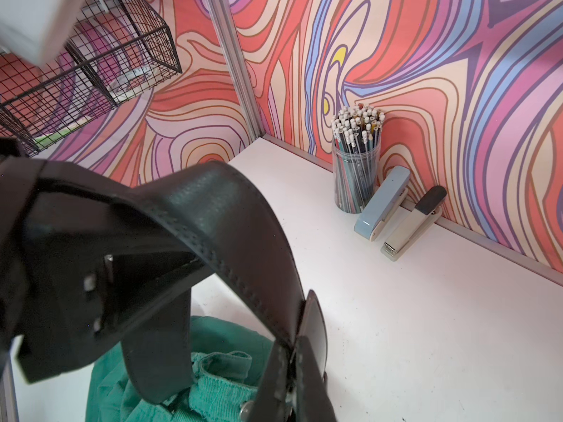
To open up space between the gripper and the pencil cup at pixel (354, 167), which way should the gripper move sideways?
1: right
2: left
2
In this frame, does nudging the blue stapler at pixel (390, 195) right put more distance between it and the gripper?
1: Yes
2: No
1
